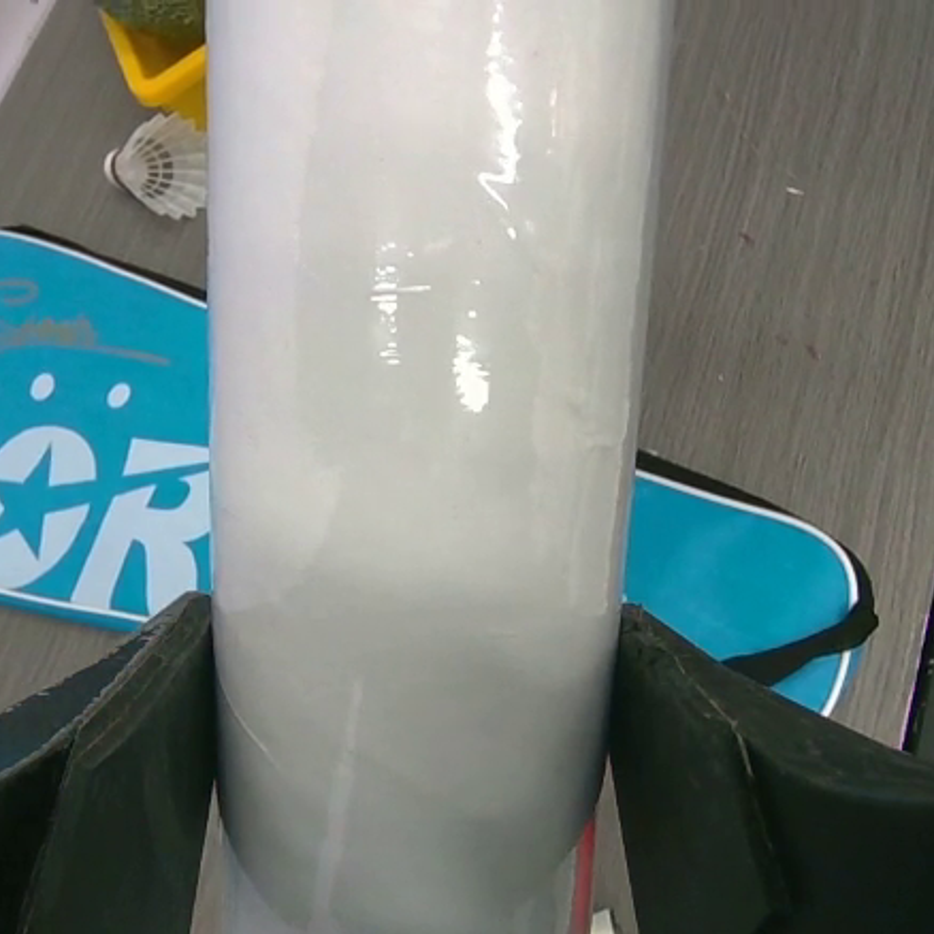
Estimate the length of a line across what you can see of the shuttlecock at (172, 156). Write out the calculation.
Physical span ≈ 6.0 cm
Edge pixels: (140, 200), (194, 126)
Span in pixels = √((194 - 140)² + (200 - 126)²) = 92 px
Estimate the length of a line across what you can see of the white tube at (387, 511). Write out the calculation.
Physical span ≈ 5.6 cm
Edge pixels: (214, 511), (627, 511)
Span in pixels = 627 - 214 = 413 px
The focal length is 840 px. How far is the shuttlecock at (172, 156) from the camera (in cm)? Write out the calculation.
Depth = focal length · physical span / span in pixels = 840 · 6.0 / 92 = 54.8 cm
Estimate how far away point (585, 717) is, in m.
0.116
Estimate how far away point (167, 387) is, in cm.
48.9
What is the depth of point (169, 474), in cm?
47.1
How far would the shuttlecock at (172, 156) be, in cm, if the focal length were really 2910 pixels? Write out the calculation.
Depth = focal length · physical span / span in pixels = 2910 · 6.0 / 92 = 189.8 cm
